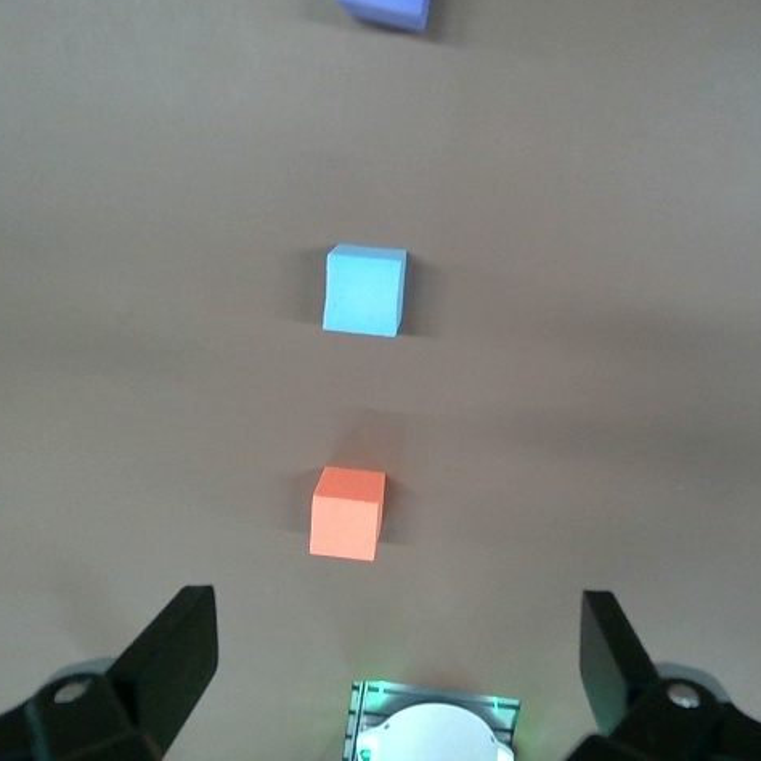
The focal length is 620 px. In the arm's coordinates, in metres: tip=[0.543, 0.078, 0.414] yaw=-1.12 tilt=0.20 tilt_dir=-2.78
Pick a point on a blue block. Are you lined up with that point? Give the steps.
Blue block: pixel (365, 289)
Going straight down, the gripper lands at: (437, 302)
Offset right in the image: about -0.054 m
Offset up in the image: about 0.023 m
Image right, in the arm's axes = (cos(yaw), sin(yaw)) = (cos(-1.12), sin(-1.12)) = (0.436, -0.900)
Image up, in the arm's axes = (-sin(yaw), cos(yaw)) = (0.900, 0.436)
Move = offset right * image right + offset up * image up = -0.054 * (0.436, -0.900) + 0.023 * (0.900, 0.436) = (-0.003, 0.059) m
New position = tip + move = (0.543, 0.078) + (-0.003, 0.059) = (0.540, 0.137) m
Length of the move = sqrt((-0.003)^2 + 0.059^2) = 0.059 m
Lined up (within 0.02 m)? 0.059 >= 0.02, so no
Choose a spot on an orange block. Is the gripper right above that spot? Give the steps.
Orange block: pixel (350, 514)
Going straight down, the gripper lands at: (437, 302)
Offset right in the image: about -0.080 m
Offset up in the image: about -0.186 m
Image right, in the arm's axes = (cos(yaw), sin(yaw)) = (cos(-1.12), sin(-1.12)) = (0.436, -0.900)
Image up, in the arm's axes = (-sin(yaw), cos(yaw)) = (0.900, 0.436)
Move = offset right * image right + offset up * image up = -0.080 * (0.436, -0.900) + (-0.186) * (0.900, 0.436) = (-0.202, -0.009) m
New position = tip + move = (0.543, 0.078) + (-0.202, -0.009) = (0.341, 0.069) m
Length of the move = sqrt((-0.202)^2 + (-0.009)^2) = 0.202 m
Lined up (within 0.02 m)? 0.202 >= 0.02, so no
